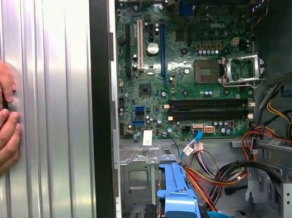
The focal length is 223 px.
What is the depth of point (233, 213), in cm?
41.3
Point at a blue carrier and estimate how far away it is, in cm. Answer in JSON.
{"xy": [177, 207], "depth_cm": 12.1}
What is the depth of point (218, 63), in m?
0.397
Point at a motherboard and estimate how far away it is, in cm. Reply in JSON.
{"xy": [194, 76], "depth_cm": 39.6}
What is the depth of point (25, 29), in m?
0.404
